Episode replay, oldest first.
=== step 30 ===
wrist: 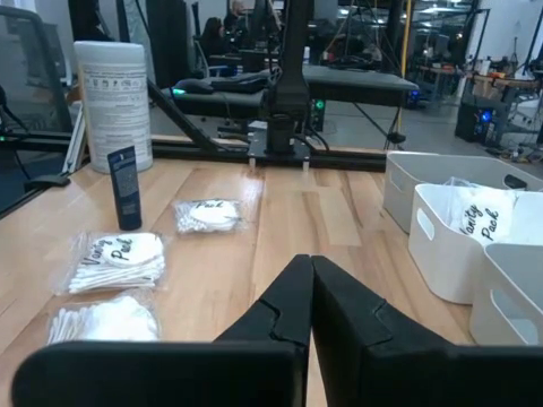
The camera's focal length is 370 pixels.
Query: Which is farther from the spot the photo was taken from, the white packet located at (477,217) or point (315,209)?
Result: point (315,209)
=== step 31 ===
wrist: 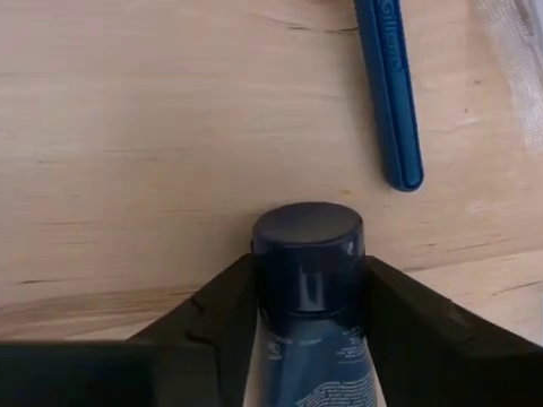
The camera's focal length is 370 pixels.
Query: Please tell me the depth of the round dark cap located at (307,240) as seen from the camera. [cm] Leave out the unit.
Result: 8.2
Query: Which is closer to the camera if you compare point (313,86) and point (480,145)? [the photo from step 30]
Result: point (313,86)
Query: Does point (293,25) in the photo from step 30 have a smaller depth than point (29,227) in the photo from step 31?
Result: No
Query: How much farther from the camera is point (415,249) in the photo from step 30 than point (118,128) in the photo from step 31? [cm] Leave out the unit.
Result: 33.4
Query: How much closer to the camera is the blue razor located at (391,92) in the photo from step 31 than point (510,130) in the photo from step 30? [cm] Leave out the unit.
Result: 434.5
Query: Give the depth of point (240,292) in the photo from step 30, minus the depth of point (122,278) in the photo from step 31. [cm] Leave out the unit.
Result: 26.1
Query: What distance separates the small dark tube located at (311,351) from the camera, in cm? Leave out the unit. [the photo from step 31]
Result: 8.9
